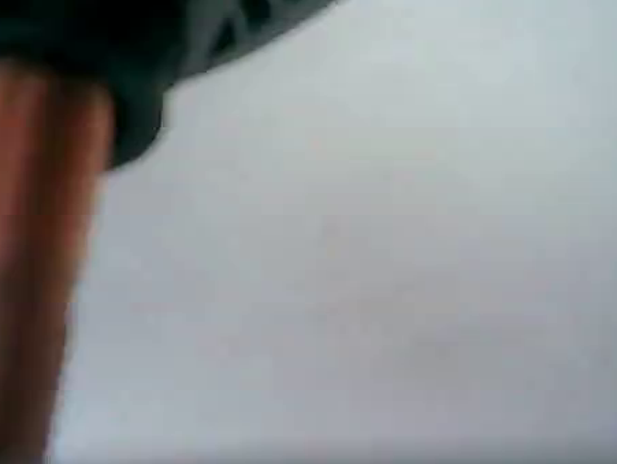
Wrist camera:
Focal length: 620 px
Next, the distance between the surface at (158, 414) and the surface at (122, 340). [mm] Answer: 42
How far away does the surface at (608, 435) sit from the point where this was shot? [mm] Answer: 226
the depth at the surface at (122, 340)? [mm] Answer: 273
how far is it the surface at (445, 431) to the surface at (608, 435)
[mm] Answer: 59
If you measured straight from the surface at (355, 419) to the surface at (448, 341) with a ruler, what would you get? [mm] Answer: 53
